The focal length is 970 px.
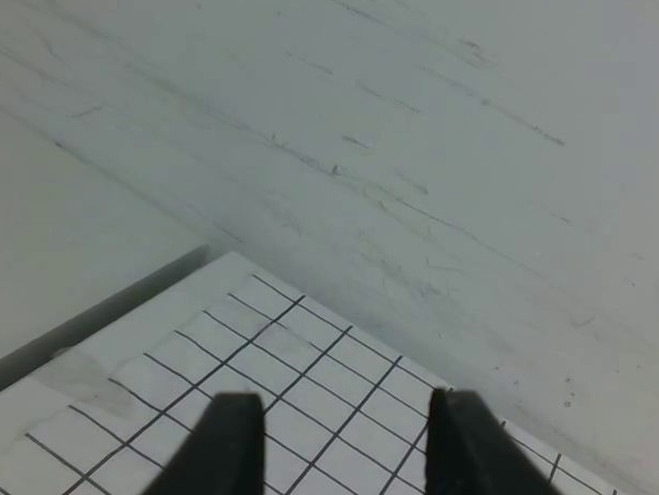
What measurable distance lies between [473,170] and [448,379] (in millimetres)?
180

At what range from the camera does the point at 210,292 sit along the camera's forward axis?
2.500 feet

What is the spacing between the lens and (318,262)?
2.550ft

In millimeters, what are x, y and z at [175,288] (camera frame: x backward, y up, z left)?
(-748, -31, 118)

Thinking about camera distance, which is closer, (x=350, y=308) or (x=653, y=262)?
(x=653, y=262)

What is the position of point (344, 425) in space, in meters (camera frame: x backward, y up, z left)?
(-0.687, -0.124, -0.010)

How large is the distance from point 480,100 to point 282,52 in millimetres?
151

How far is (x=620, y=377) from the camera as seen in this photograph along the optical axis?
70.5 centimetres

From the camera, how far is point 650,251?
650 mm

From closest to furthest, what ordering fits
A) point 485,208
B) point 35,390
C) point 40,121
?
point 35,390
point 485,208
point 40,121

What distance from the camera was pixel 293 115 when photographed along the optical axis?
0.725 m

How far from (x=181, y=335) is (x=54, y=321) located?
0.302 feet

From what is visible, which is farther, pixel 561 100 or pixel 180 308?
pixel 180 308

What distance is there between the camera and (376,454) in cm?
67.4

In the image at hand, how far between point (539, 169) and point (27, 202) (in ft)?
1.294

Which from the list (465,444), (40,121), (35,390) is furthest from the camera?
(40,121)

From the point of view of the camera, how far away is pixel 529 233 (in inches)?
26.85

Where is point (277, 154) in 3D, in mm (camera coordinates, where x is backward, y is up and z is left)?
(-747, 72, 40)

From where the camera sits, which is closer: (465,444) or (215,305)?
(465,444)

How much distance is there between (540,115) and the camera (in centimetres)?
64.0

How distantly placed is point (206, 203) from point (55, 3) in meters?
0.201

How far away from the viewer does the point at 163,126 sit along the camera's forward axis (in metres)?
0.784

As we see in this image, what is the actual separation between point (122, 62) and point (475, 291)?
33.1 centimetres
